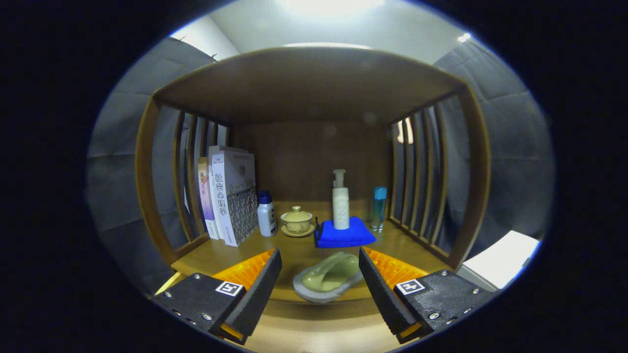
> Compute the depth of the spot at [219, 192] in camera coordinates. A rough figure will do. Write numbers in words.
thirty-one centimetres
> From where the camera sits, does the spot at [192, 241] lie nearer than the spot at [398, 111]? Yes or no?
yes
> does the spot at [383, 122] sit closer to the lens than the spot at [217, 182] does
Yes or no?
no
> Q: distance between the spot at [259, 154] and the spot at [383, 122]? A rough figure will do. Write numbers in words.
forty-three centimetres
